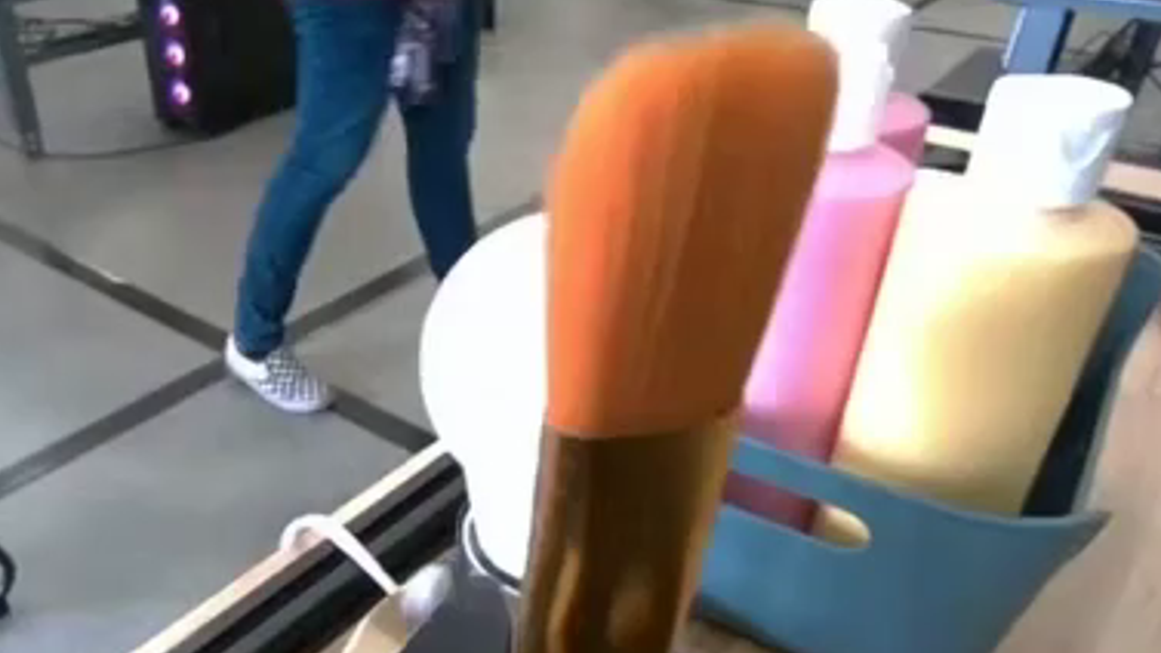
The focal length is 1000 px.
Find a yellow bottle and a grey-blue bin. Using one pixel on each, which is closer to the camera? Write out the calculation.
Yellow bottle: at (1017, 247), depth ≈ 21.9 cm
Grey-blue bin: at (894, 611), depth ≈ 26.3 cm
Depths: 21.9 < 26.3
Answer: yellow bottle
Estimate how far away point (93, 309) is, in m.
2.292
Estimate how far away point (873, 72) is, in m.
0.247
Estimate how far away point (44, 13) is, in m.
3.623
